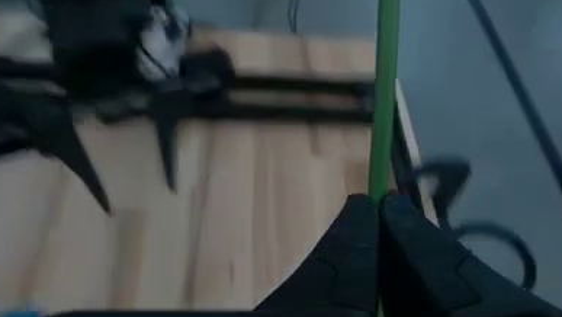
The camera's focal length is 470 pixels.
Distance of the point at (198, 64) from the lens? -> 0.390 metres
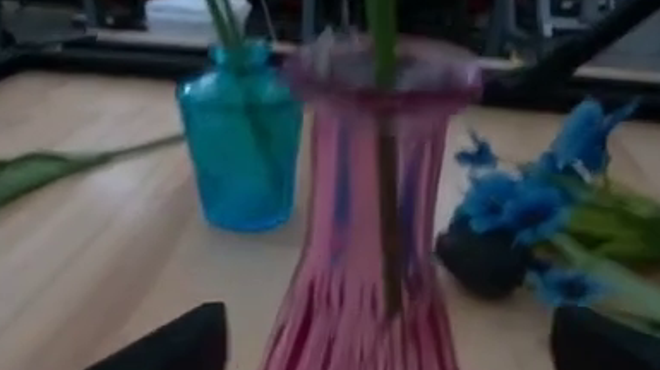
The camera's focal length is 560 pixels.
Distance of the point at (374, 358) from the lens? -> 0.112 metres
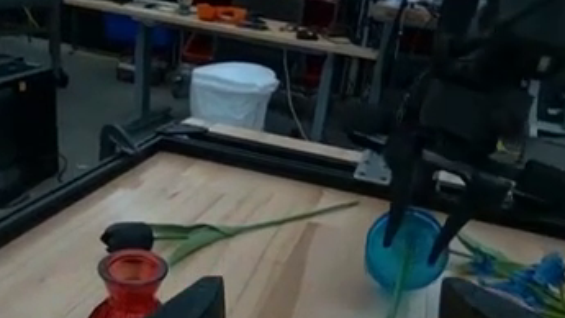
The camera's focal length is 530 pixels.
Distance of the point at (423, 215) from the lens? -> 0.437 metres
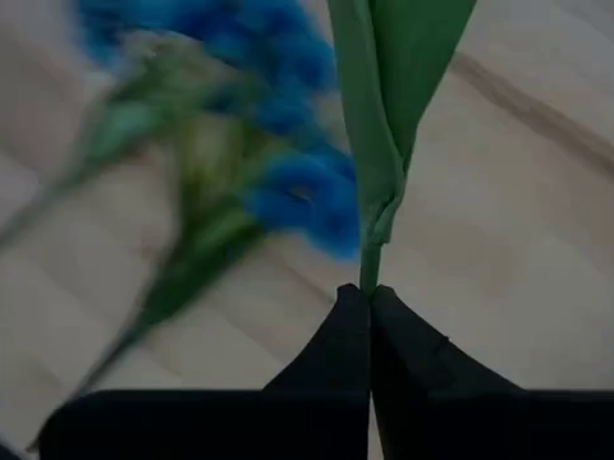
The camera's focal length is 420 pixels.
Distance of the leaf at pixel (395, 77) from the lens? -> 0.091 metres
